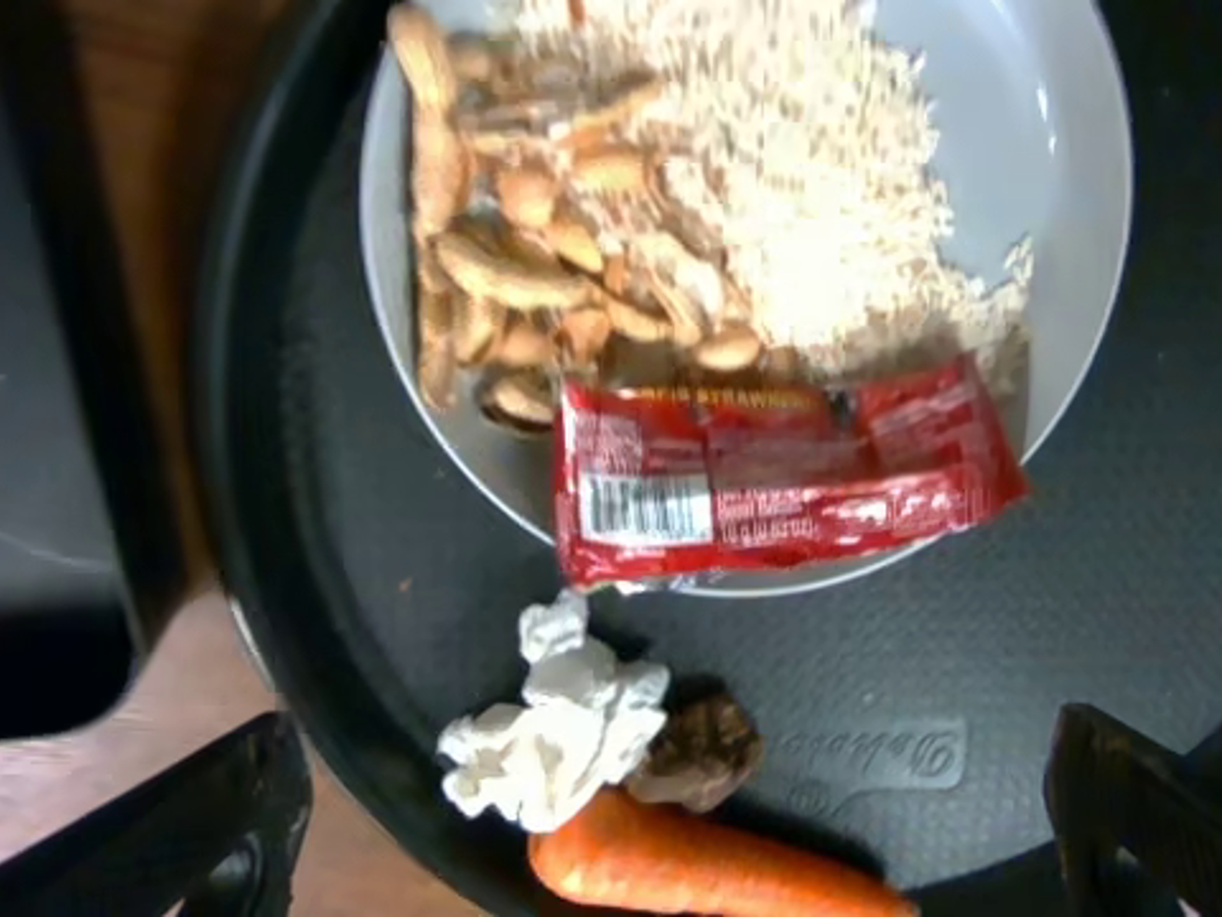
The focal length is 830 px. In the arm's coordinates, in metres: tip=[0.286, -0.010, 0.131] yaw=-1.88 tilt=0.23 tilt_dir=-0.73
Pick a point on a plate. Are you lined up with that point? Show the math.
Plate: pixel (1024, 85)
Going straight down, the gripper lands at: (640, 506)
Error right in the image ≈ 0.101 m
Error up in the image ≈ 0.099 m
Image right, in the arm's axes = (cos(yaw), sin(yaw)) = (cos(-1.88), sin(-1.88)) = (-0.304, -0.953)
Image up, in the arm's axes = (-sin(yaw), cos(yaw)) = (0.953, -0.304)
Move = error right * image right + error up * image up = 0.101 * (-0.304, -0.953) + 0.099 * (0.953, -0.304) = (0.064, -0.126) m
Target = tip + move = (0.286, -0.010) + (0.064, -0.126) = (0.350, -0.136) m
Distance to move = sqrt(0.064^2 + (-0.126)^2) = 0.141 m
Lined up (within 0.02 m)? 0.141 >= 0.02, so no
